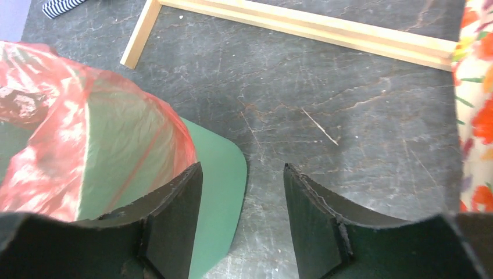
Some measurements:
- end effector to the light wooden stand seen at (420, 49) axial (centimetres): 16.8
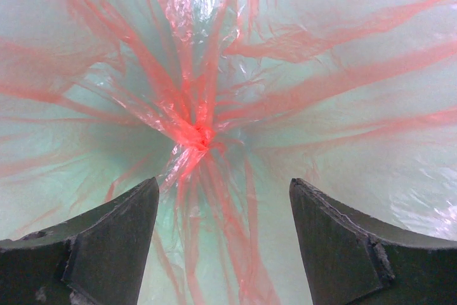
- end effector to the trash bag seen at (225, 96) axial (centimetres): 8.1
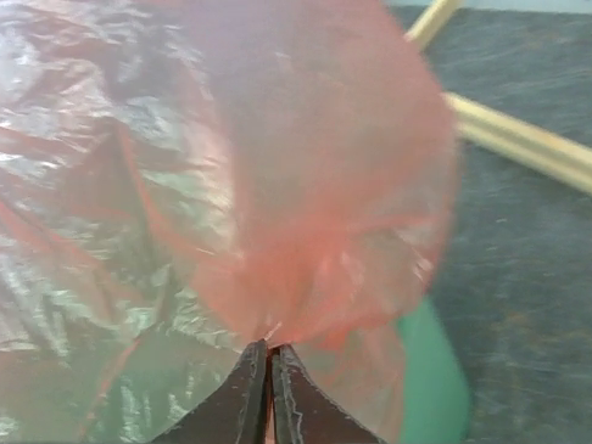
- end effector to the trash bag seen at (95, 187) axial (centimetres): 10.3
